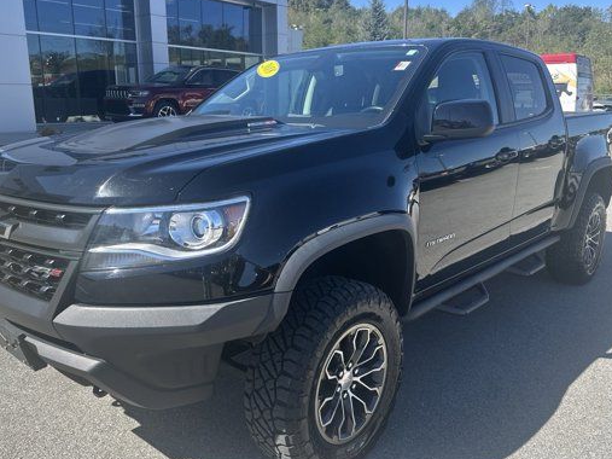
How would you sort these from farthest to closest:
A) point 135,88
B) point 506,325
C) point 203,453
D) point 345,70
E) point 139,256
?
1. point 135,88
2. point 506,325
3. point 345,70
4. point 203,453
5. point 139,256

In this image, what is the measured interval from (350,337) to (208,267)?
810 millimetres

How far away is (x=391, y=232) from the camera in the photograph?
2.78 m

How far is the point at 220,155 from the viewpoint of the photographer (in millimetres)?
2304

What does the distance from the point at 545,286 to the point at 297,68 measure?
2.90 metres

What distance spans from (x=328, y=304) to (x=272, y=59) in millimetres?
2397

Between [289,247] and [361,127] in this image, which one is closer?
[289,247]

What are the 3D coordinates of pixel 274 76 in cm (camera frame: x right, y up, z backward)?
(-20, 99, -389)

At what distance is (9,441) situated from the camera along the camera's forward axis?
275 centimetres

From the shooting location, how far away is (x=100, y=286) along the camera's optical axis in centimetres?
202

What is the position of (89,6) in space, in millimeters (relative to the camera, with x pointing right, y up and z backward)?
(-6911, 7123, -19066)

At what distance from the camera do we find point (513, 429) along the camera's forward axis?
2943mm

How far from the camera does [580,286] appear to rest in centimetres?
515

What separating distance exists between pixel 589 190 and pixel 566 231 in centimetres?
51

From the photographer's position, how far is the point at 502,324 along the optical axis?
429 cm

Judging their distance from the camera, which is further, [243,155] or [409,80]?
[409,80]

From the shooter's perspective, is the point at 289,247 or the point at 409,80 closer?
the point at 289,247

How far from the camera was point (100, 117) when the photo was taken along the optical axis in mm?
19389

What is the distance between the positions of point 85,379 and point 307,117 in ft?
5.80

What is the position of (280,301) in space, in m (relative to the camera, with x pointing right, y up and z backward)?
(-0.09, -0.26, -2.15)

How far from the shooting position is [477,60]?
3.77m

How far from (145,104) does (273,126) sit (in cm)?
1275

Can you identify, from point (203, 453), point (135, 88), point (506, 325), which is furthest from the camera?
point (135, 88)
